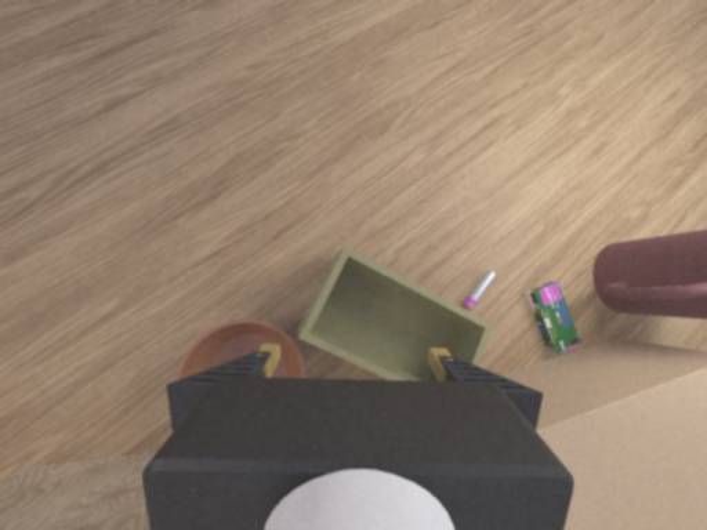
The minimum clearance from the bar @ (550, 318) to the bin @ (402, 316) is 8.5 cm.
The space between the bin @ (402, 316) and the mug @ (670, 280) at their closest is 13.8 cm.
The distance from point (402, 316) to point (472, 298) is 7.2 cm.
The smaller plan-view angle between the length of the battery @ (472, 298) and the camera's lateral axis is 49°.
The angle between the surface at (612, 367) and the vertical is 0°.
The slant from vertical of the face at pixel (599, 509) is 90°.
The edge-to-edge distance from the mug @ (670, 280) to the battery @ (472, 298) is 10.6 cm.
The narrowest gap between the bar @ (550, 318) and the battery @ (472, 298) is 4.3 cm.
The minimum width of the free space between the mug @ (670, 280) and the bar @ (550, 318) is 3.4 cm.
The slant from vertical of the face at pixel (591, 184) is 90°.
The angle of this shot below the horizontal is 77°.
